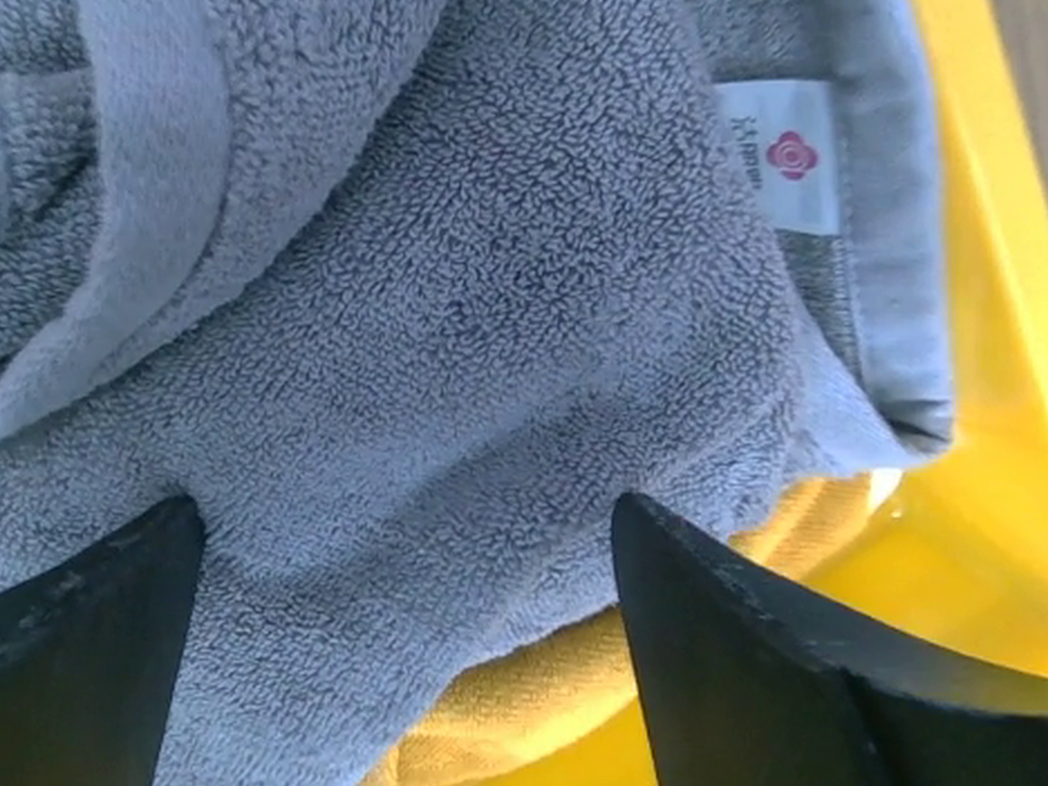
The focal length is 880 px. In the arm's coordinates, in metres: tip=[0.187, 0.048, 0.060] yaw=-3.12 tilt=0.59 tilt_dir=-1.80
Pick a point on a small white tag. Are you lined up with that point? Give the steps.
Small white tag: pixel (780, 119)
Spot straight below the gripper: (397, 508)
Error right in the image: about 0.069 m
Error up in the image: about 0.063 m
Image right, in the arm's axes = (cos(yaw), sin(yaw)) = (cos(-3.12), sin(-3.12)) = (-1.000, -0.022)
Image up, in the arm's axes = (-sin(yaw), cos(yaw)) = (0.022, -1.000)
Move = error right * image right + error up * image up = 0.069 * (-1.000, -0.022) + 0.063 * (0.022, -1.000) = (-0.068, -0.065) m
Target = tip + move = (0.187, 0.048) + (-0.068, -0.065) = (0.119, -0.017) m
Distance to move = sqrt((-0.068)^2 + (-0.065)^2) = 0.094 m
Lined up (within 0.02 m)? 0.094 >= 0.02, so no
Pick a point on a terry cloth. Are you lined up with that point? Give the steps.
Terry cloth: pixel (433, 258)
Spot straight below the gripper: (397, 508)
Error right in the image: about 0.005 m
Error up in the image: about 0.043 m
Image right, in the arm's axes = (cos(yaw), sin(yaw)) = (cos(-3.12), sin(-3.12)) = (-1.000, -0.022)
Image up, in the arm's axes = (-sin(yaw), cos(yaw)) = (0.022, -1.000)
Move = error right * image right + error up * image up = 0.005 * (-1.000, -0.022) + 0.043 * (0.022, -1.000) = (-0.004, -0.043) m
Target = tip + move = (0.187, 0.048) + (-0.004, -0.043) = (0.183, 0.005) m
Distance to move = sqrt((-0.004)^2 + (-0.043)^2) = 0.043 m
Lined up (within 0.02 m)? 0.043 >= 0.02, so no
